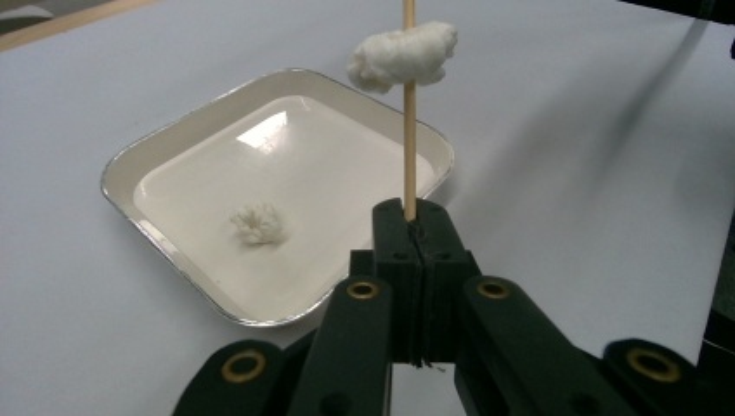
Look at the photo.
1. Is the surface at (158,231) located more distant from the camera compared to the surface at (191,82)?
Nope.
2. If you stretched a string from the surface at (191,82) straight to the surface at (456,106), how long would it be? Measure in centimeters.
About 20.2 cm.
3. Which would the camera see as farther away: the surface at (122,288) or the surface at (448,245)?
The surface at (122,288).
